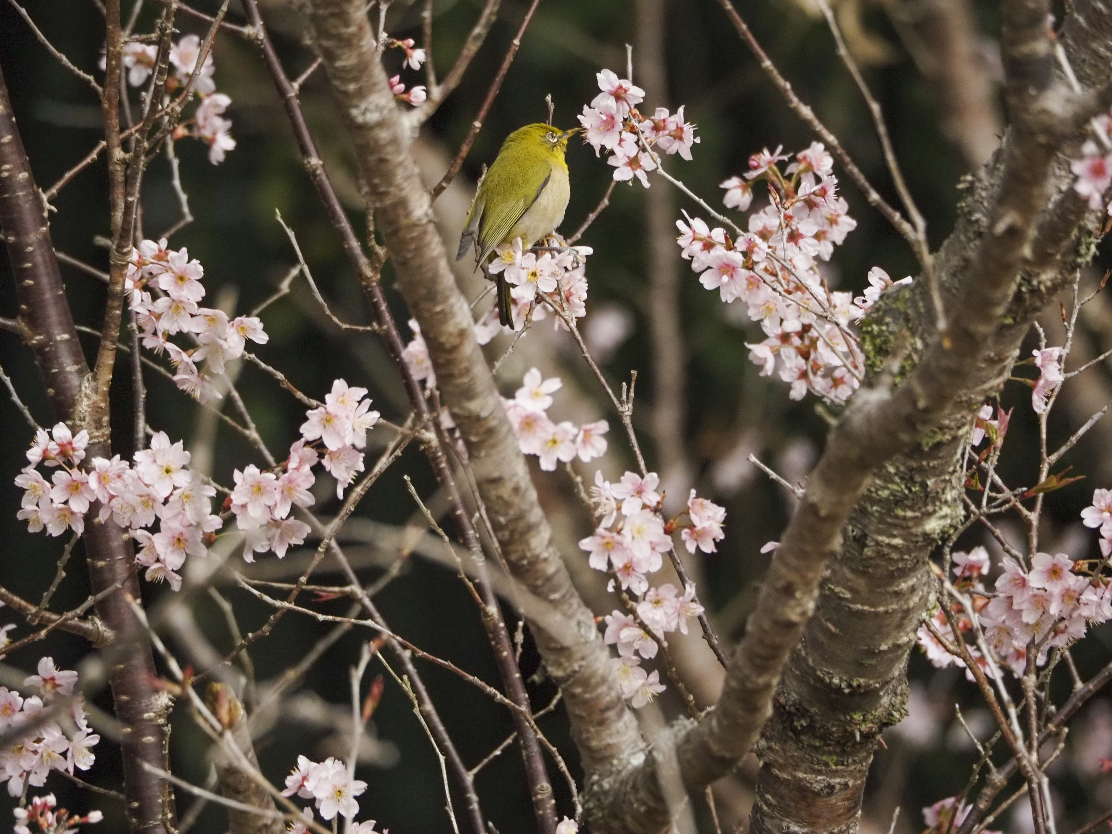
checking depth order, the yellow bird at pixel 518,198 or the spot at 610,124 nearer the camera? It looks like the spot at 610,124 is nearer.
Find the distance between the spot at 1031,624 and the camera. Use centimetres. 70.1 cm from the camera.
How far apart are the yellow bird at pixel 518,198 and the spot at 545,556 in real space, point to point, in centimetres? roughly 36.1 cm
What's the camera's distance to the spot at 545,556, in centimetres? 59.4 cm.
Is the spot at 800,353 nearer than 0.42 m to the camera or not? Nope
